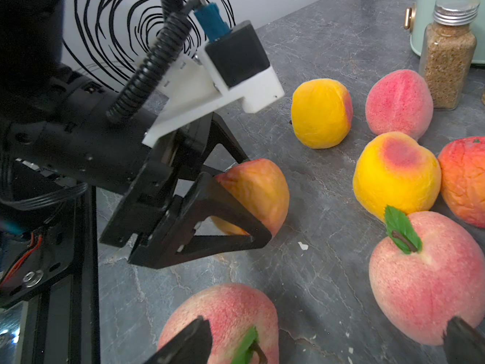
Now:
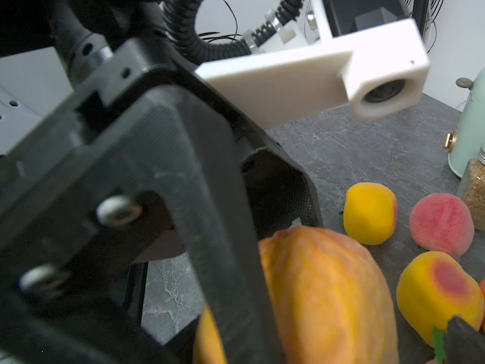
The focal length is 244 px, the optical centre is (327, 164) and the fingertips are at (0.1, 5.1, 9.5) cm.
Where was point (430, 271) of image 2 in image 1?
[380, 151]
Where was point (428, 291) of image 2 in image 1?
[379, 172]
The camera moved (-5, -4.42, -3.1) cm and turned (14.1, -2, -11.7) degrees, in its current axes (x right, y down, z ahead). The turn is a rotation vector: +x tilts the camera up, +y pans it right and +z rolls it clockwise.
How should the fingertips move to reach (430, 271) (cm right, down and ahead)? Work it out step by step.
Same point in image 1: (380, 151)
Lens distortion: small, but non-square pixels can throw off triangulation
Depth ≈ 23.0 cm
Right of the camera ≈ 9.7 cm
Down from the camera ≈ 9.4 cm
Offset = (right, down, depth) - fingertips = (9.7, 9.4, 23.0) - (0.1, 5.1, 9.5) = (9.6, 4.3, 13.5) cm
Would closing now pinch that exact spot? no
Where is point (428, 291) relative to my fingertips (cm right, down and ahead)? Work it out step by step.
Same point in image 1: (379, 172)
Lens distortion: small
Corrected for the turn = (379, 172) rotated by (-14.1, 2, 11.7) degrees = (381, 246)
Disparity in x = 381 - 428 = -47 px
Pixels from centre = 381 - 327 = 54 px
Depth = (focal length · move right - pixels from centre · move ahead) / disparity = (244 · (-5) - 54 · (-3.1)) / (-47) = (-1220 - (-167.4)) / (-47) = -1052.6 / (-47) = 22.4 cm
Right of the camera ≈ 9.2 cm
Down from the camera ≈ 10.9 cm
Offset = (right, down, depth) - fingertips = (9.2, 10.9, 22.4) - (0.1, 5.1, 9.5) = (9.1, 5.8, 12.9) cm
Would closing now pinch that exact spot? no
